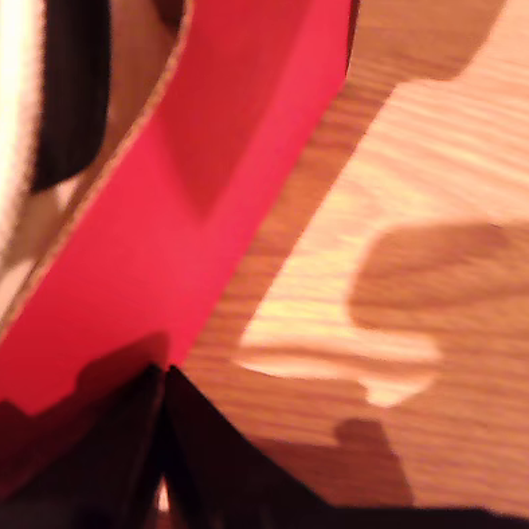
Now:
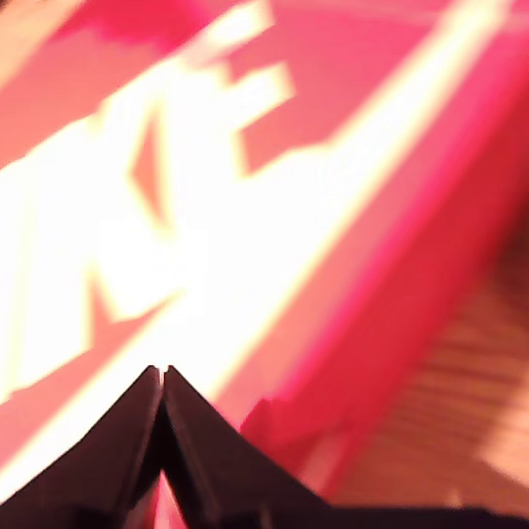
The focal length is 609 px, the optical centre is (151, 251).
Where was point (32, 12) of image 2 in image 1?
out of view
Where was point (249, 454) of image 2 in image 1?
on the gripper
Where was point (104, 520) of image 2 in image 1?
on the gripper
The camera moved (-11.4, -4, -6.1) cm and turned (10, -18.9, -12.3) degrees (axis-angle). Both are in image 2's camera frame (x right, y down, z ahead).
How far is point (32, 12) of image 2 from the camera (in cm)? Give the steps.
Same point in image 1: out of view, so can't triangulate
Depth by eye ≈ 57.1 cm
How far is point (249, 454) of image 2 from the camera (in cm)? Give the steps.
Same point in image 1: it moves with the camera, so can't triangulate
Depth by eye ≈ 9.2 cm
